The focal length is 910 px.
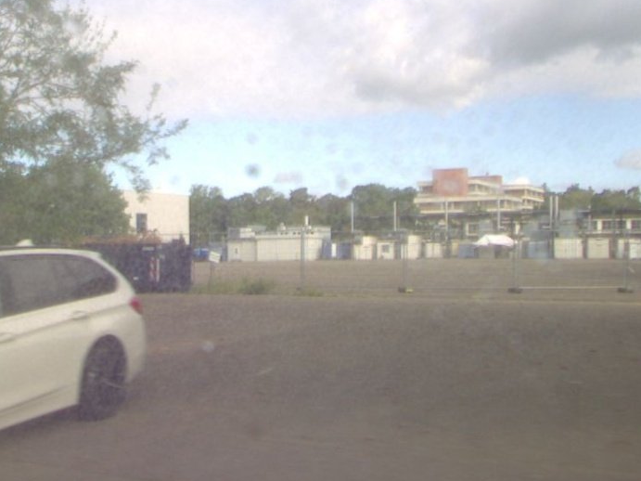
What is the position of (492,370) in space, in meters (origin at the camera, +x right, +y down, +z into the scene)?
(1.73, 1.30, 9.80)

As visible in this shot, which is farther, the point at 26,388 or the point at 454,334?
the point at 454,334

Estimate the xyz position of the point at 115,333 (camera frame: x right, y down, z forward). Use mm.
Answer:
(-1743, 756, 7532)

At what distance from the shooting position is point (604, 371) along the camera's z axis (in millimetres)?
9616

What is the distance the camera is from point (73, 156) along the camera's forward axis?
19.5 meters

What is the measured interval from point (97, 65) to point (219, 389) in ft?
50.8

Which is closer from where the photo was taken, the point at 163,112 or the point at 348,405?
the point at 348,405

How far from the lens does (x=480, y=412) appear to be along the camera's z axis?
7753 millimetres

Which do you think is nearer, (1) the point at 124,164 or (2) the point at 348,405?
(2) the point at 348,405

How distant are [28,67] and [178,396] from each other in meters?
12.7

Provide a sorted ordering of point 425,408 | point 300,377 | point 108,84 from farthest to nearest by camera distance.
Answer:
point 108,84 > point 300,377 > point 425,408

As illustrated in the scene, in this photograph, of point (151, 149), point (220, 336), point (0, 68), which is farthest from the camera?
point (0, 68)

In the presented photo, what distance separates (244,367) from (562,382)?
3.24 m

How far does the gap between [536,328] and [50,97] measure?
35.2ft

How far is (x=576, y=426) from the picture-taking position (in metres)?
7.22

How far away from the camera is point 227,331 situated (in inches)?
531

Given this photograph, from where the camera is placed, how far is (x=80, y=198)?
20.6 m

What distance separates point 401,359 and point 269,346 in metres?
1.86

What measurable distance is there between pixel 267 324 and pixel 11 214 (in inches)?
331

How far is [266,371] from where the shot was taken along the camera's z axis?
31.7ft

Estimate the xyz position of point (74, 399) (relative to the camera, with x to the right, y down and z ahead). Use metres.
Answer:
(-1.96, 1.22, 7.02)

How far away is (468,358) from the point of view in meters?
10.6

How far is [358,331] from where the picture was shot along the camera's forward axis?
1366cm
